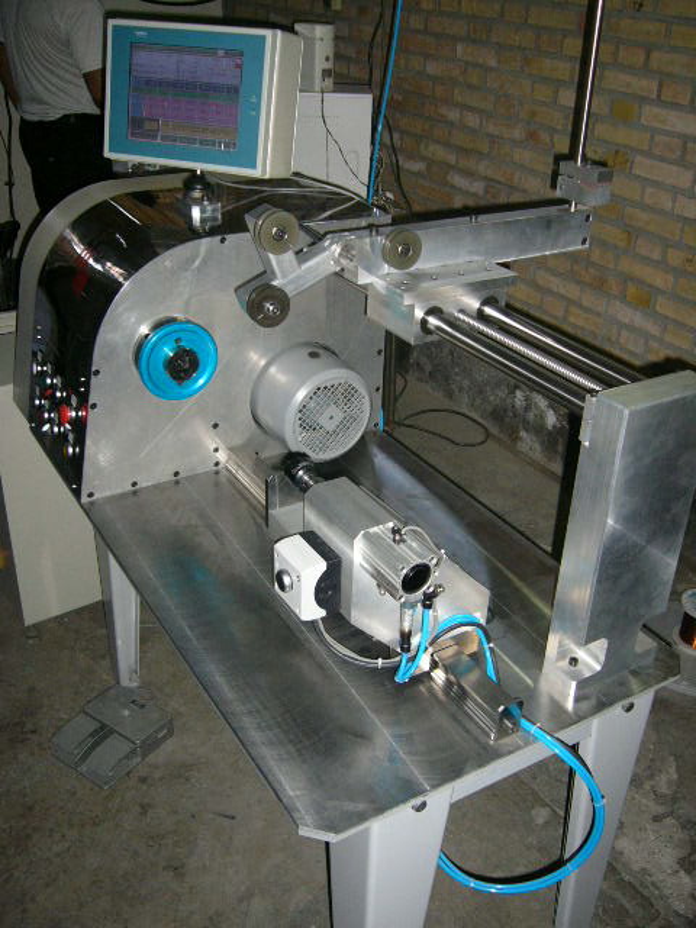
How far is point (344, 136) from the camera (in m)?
2.825
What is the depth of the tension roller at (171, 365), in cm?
181.8
